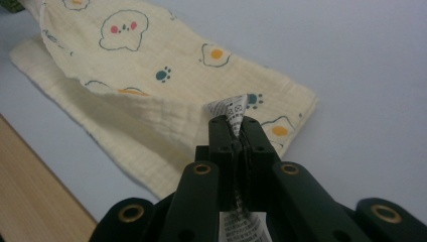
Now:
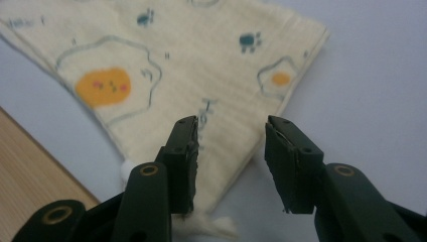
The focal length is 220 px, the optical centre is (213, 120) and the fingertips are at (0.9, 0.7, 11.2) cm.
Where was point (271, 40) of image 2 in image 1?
[271, 101]
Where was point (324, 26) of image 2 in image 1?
[315, 94]
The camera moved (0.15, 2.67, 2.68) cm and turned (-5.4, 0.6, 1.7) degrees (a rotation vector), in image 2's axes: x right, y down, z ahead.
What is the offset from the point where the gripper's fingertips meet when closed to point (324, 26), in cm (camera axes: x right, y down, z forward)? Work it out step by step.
Same point in image 1: (315, 94)
Lens distortion: small
Without the rotation = (315, 94) rotated by (5.4, -0.6, -1.7) degrees = (313, 70)
Shift in y = 70 − 26 = 44 px
Pixels from centre = 70 − 120 = -50 px
Depth = (focal length × move down − pixels from centre × move ahead) / shift = (220 × 2.67 − (-50) × 2.68) / 44 = (587.4 − (-134)) / 44 = 721.4 / 44 = 16.4 cm
Right of the camera ≈ 8.4 cm
Down from the camera ≈ -7.1 cm
Offset = (right, down, depth) − fingertips = (8.4, -7.1, 16.4) − (0.9, 0.7, 11.2) = (7.5, -7.8, 5.2) cm
Between the fingers? no
